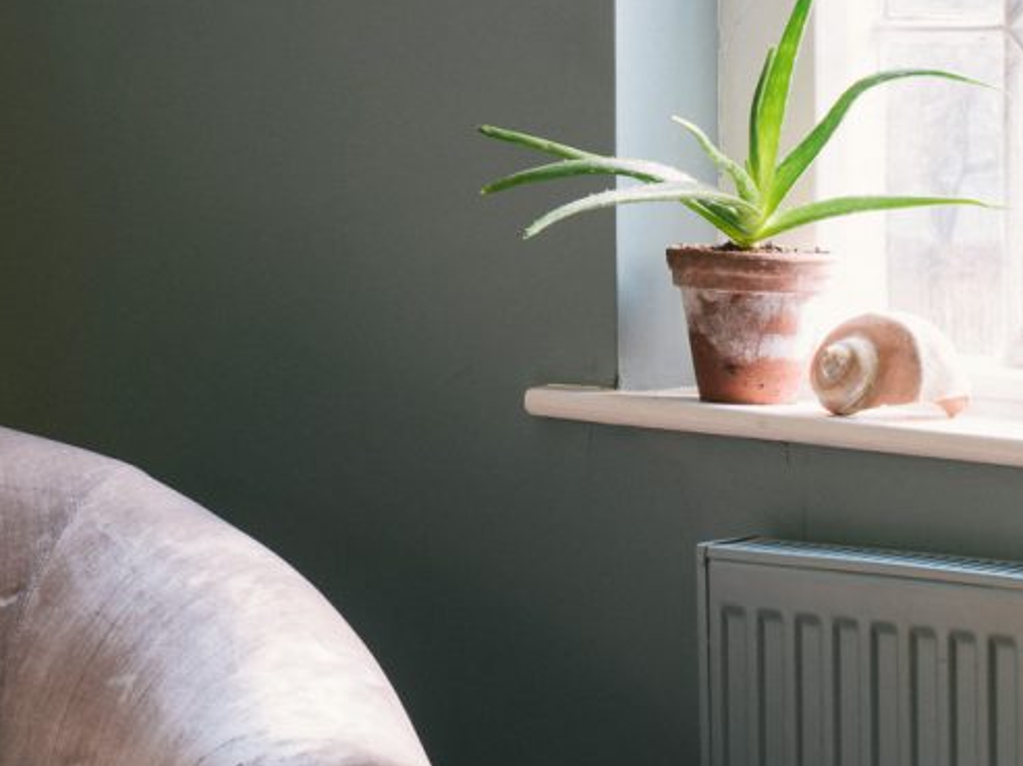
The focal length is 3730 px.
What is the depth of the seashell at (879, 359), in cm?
283.2
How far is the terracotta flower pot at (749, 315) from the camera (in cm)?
288.7
